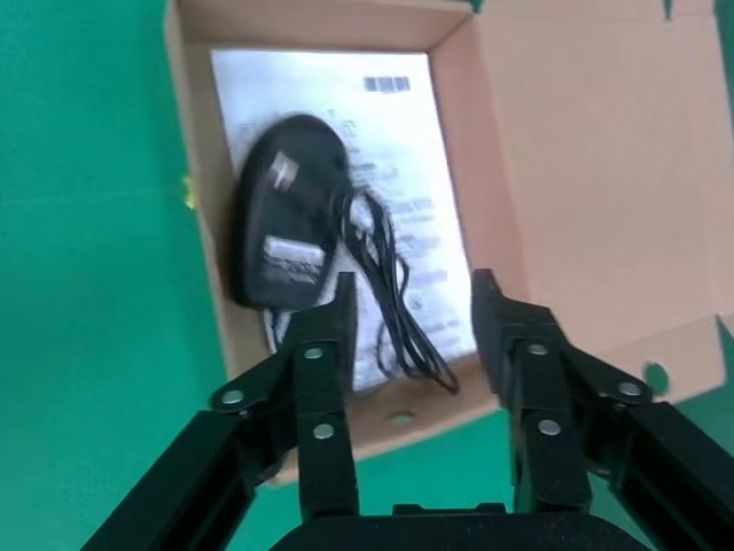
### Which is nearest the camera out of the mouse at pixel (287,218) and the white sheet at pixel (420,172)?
the mouse

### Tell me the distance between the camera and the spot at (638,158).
34.3 centimeters

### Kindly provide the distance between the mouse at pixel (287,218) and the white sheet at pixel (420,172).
10.6 centimeters

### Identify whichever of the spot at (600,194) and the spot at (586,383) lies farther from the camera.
the spot at (600,194)

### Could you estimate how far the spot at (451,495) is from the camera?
32.3 centimeters

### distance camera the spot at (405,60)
33.0 centimeters

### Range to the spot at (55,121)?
24.7 centimeters

